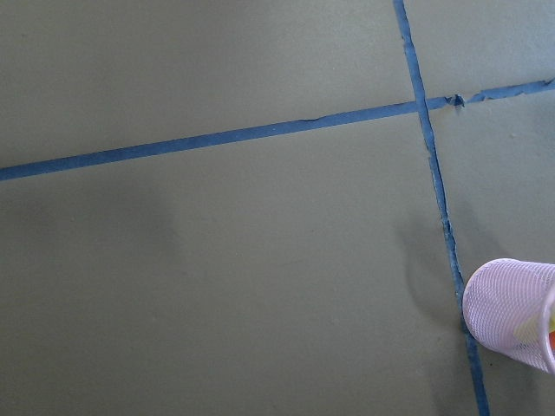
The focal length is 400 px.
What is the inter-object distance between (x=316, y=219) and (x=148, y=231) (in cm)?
13.9

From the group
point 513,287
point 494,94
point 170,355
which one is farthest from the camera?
point 494,94

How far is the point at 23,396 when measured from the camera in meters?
0.309

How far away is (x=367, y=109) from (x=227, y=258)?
0.582ft

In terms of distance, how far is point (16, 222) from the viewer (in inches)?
12.50

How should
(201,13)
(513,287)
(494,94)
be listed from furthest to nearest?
(494,94), (201,13), (513,287)

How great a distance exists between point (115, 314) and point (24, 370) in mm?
79

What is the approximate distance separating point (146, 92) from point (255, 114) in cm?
9.2

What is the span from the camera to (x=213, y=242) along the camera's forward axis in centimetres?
33.3

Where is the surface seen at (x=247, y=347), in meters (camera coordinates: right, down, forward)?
(-0.025, 0.112, 0.330)

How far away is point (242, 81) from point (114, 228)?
0.530ft

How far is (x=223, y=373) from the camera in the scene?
326 mm

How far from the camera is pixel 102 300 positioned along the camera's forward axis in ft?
1.051

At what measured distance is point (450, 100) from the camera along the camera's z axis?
36.4 cm

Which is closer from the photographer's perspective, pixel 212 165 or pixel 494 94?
pixel 212 165

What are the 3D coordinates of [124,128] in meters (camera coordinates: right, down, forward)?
(-0.126, -0.067, 0.332)

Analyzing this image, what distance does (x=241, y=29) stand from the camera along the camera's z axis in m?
0.348

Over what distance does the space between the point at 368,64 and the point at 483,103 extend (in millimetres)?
112

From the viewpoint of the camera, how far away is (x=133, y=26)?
338mm

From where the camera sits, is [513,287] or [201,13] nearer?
[513,287]

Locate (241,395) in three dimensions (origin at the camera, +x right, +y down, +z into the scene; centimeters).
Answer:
(-2.9, 15.0, 32.6)

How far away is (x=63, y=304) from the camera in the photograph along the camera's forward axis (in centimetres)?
31.7

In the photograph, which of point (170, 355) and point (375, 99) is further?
point (375, 99)
